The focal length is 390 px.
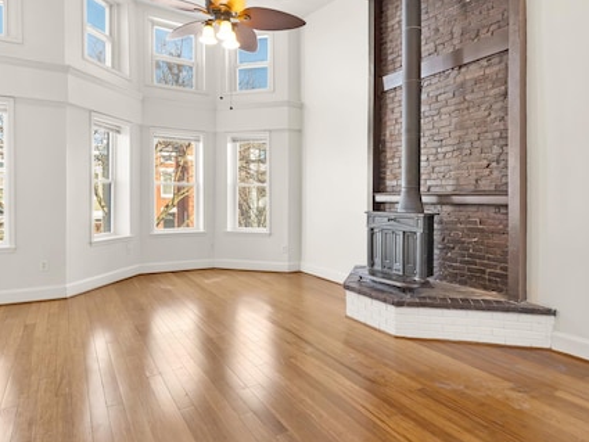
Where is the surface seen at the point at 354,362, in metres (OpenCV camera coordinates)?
(0.45, 1.06, 2.99)

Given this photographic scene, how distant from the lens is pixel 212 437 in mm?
2072

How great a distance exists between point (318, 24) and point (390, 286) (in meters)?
4.27

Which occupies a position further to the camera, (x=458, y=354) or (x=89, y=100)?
(x=89, y=100)

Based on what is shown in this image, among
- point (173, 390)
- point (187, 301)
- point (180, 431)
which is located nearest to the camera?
point (180, 431)

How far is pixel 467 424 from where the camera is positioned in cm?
216

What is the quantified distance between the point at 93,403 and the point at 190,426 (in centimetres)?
68

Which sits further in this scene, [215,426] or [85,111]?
[85,111]

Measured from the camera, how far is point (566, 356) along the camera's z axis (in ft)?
10.2

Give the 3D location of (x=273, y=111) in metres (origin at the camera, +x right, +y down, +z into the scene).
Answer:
(-0.33, -1.77, 6.11)

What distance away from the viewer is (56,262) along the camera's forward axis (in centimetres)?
475

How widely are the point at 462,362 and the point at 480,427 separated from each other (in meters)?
0.90

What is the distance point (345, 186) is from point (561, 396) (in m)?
3.54

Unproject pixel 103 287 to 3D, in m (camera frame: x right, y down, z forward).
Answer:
(-2.55, 0.87, 5.31)

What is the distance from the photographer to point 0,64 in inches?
169

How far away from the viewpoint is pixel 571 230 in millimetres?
3090

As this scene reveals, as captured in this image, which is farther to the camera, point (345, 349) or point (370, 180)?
point (370, 180)

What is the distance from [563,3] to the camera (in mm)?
3013

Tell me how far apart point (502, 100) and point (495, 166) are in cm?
62

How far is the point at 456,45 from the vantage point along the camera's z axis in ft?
12.8

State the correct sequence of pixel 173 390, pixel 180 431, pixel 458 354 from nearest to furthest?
pixel 180 431, pixel 173 390, pixel 458 354

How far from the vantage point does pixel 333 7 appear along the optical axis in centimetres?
557

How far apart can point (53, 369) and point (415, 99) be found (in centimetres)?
390
